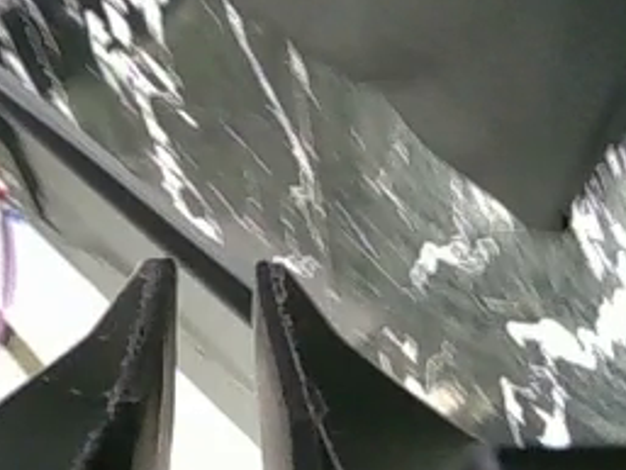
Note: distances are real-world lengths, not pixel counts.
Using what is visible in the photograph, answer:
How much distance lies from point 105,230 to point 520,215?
0.965 ft

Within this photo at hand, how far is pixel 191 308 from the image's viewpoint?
420 mm

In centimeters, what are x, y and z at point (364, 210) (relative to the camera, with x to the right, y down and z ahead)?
(1.2, -0.6, 24.1)

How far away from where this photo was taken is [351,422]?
85 mm

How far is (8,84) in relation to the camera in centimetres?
44.1

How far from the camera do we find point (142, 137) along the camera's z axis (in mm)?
337

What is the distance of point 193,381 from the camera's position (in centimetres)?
49.2

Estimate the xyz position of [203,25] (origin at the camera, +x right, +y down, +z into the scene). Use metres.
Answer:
(-0.029, -0.055, 0.245)

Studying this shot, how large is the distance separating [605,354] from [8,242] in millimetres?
538

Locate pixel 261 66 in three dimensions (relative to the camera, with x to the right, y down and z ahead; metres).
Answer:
(-0.013, -0.042, 0.235)

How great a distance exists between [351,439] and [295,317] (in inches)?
1.39

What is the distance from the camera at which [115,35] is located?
29.5 centimetres

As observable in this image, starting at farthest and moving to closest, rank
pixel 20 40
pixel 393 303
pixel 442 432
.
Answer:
pixel 20 40 > pixel 393 303 > pixel 442 432

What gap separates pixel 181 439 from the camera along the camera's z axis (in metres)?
0.647

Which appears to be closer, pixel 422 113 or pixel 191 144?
pixel 422 113

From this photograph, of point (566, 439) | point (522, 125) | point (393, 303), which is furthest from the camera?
point (393, 303)

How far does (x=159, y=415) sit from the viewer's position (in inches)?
3.78

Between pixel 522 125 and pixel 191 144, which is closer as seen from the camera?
pixel 522 125

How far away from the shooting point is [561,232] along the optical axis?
0.186 m

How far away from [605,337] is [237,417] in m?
0.295

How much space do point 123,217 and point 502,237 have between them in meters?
0.246
